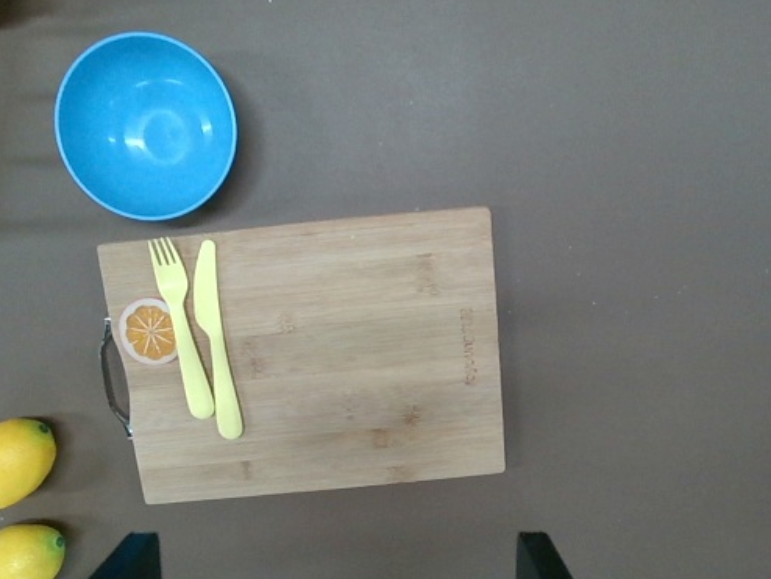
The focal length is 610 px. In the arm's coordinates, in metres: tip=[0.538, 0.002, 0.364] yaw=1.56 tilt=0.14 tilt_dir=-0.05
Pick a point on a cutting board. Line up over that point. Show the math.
Cutting board: at (361, 322)
Going straight down, the gripper lands at: (367, 296)
Error right in the image ~ -0.006 m
Error up in the image ~ -0.023 m
Image right, in the arm's axes = (cos(yaw), sin(yaw)) = (cos(1.56), sin(1.56)) = (0.011, 1.000)
Image up, in the arm's axes = (-sin(yaw), cos(yaw)) = (-1.000, 0.011)
Move = error right * image right + error up * image up = -0.006 * (0.011, 1.000) + (-0.023) * (-1.000, 0.011) = (0.023, -0.006) m
Goal = tip + move = (0.538, 0.002) + (0.023, -0.006) = (0.561, -0.004) m
Distance to move = sqrt(0.023**2 + (-0.006)**2) = 0.024 m
Already lined up (within 0.02 m)? 0.024 >= 0.02, so no
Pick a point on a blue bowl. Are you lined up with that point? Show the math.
Blue bowl: at (145, 127)
Going straight down, the gripper lands at: (367, 296)
Error right in the image ~ -0.175 m
Error up in the image ~ 0.142 m
Image right, in the arm's axes = (cos(yaw), sin(yaw)) = (cos(1.56), sin(1.56)) = (0.011, 1.000)
Image up, in the arm's axes = (-sin(yaw), cos(yaw)) = (-1.000, 0.011)
Move = error right * image right + error up * image up = -0.175 * (0.011, 1.000) + 0.142 * (-1.000, 0.011) = (-0.144, -0.173) m
Goal = tip + move = (0.538, 0.002) + (-0.144, -0.173) = (0.394, -0.171) m
Distance to move = sqrt((-0.144)**2 + (-0.173)**2) = 0.225 m
Lined up (within 0.02 m)? 0.225 >= 0.02, so no
